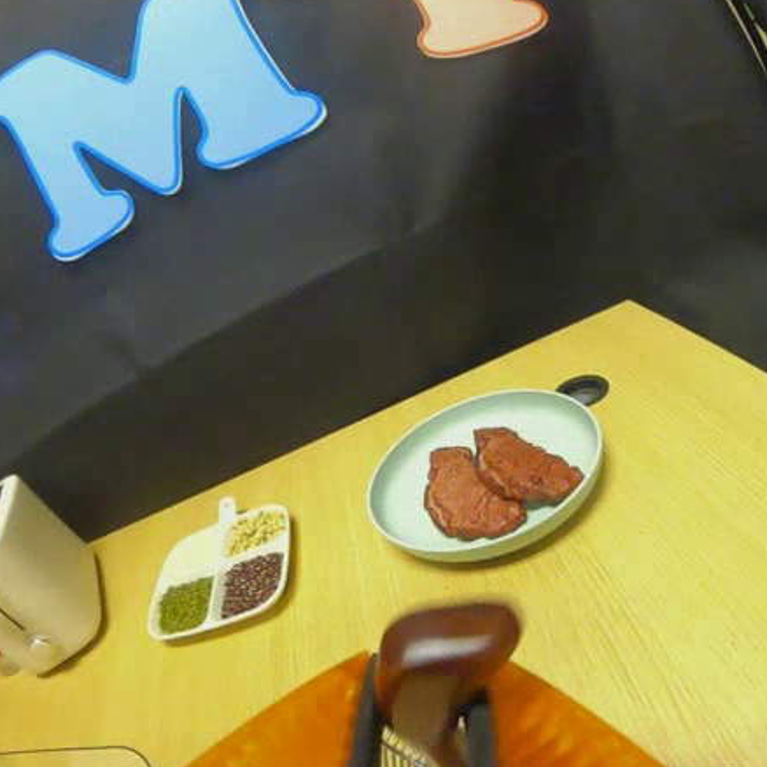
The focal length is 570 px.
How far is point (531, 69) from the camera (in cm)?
50.2
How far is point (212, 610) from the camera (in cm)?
41.9
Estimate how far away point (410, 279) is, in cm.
59.3
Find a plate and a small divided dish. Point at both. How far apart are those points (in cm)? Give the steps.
Plate: at (550, 421), depth ≈ 45.3 cm
Small divided dish: at (200, 561), depth ≈ 49.5 cm
Offset in the image plane ≈ 35.0 cm
Depth offset = 49.5 - 45.3 = 4.2 cm
Straight-line distance = √(offset in the image plane² + depth offset²) = √(35.0² + 4.2²) = 35.3 cm
